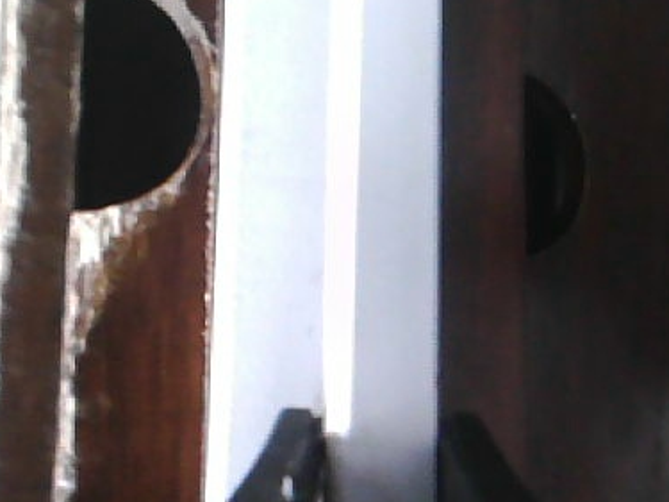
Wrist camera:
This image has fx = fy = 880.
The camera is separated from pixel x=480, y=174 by 17.0 centimetres.
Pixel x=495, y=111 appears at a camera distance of 17.2 centimetres.
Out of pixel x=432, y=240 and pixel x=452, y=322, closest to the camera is pixel x=432, y=240.
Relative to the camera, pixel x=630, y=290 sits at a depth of 19.0 centimetres.
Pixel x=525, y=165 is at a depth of 18.2 centimetres.
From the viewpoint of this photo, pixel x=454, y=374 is 16.9 centimetres away.
